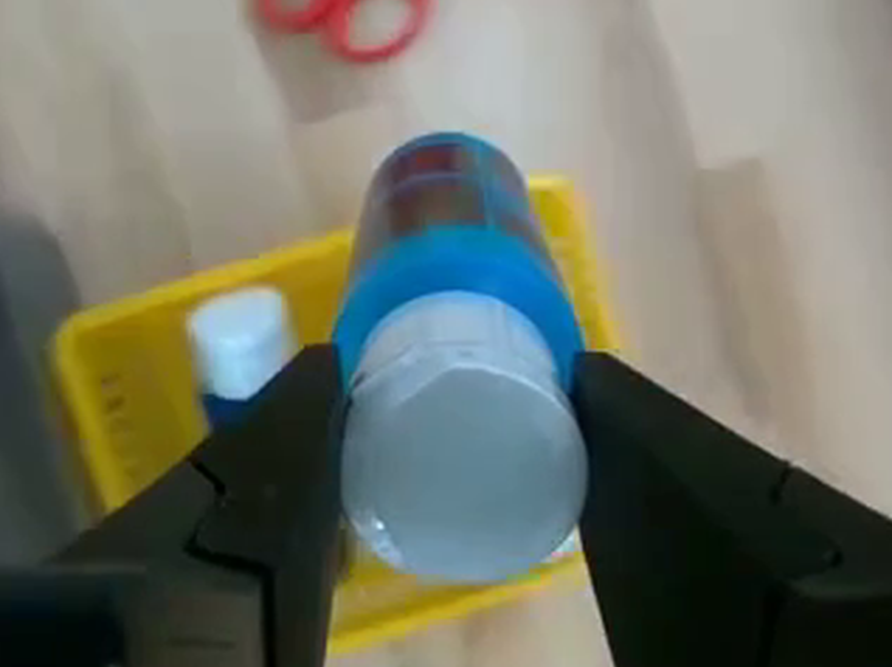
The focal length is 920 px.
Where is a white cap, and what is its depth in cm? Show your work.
Pixel: (243, 339)
Endpoints: (194, 357), (292, 331)
Span in the image = √((292 - 194)² + (357 - 331)²) = 101 px
Actual span ≈ 2.8 cm
Depth = focal length × actual span / span in the image = 920 × 2.8 / 101 = 25.5 cm
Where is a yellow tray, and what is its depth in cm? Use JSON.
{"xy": [125, 375], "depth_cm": 28.6}
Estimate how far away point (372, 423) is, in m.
0.093
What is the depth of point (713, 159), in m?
0.318
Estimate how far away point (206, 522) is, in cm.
6.5
